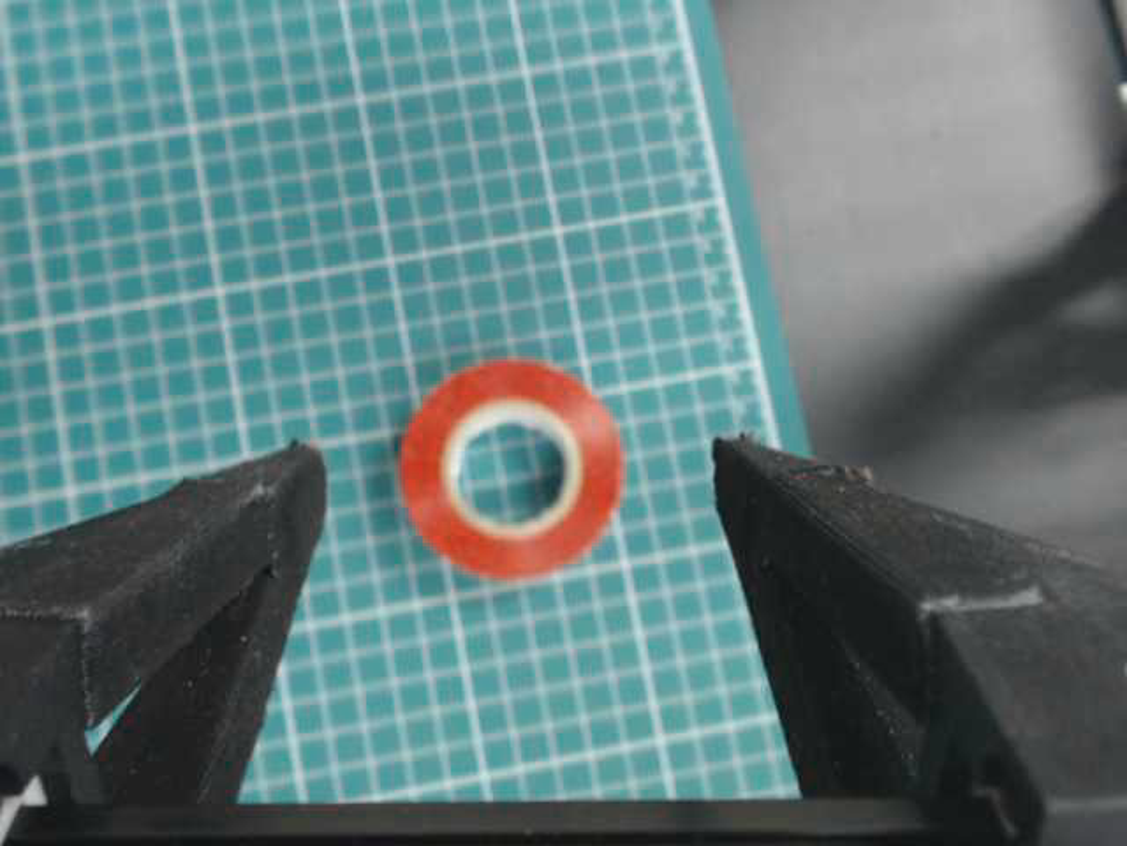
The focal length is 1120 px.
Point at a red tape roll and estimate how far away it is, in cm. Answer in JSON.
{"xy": [490, 395], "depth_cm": 30.9}
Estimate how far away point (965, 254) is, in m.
0.340
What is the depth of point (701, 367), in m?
0.332
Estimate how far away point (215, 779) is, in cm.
12.4
